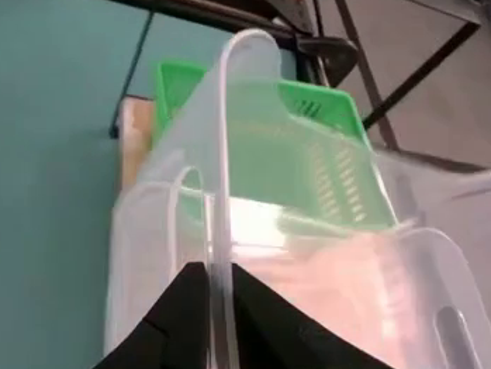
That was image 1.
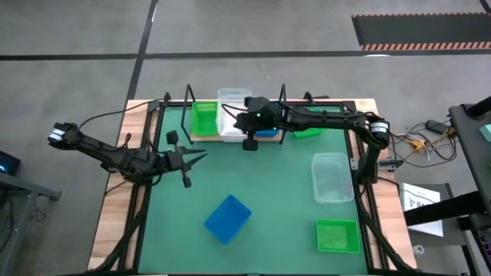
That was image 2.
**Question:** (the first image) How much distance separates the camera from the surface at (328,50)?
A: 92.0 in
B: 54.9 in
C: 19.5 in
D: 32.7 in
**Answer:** C

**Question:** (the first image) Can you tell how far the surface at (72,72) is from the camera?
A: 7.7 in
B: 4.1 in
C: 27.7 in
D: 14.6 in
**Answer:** D

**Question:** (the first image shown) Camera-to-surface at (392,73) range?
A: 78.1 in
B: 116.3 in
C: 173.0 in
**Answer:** A

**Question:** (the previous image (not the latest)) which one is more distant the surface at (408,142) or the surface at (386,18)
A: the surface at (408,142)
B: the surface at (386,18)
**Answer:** B

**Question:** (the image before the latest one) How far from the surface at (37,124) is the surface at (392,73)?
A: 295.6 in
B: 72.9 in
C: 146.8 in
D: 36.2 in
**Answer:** B

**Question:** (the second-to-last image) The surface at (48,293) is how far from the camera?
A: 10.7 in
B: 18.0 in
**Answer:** A

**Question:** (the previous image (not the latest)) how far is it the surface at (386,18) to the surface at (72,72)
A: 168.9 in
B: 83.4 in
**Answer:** B

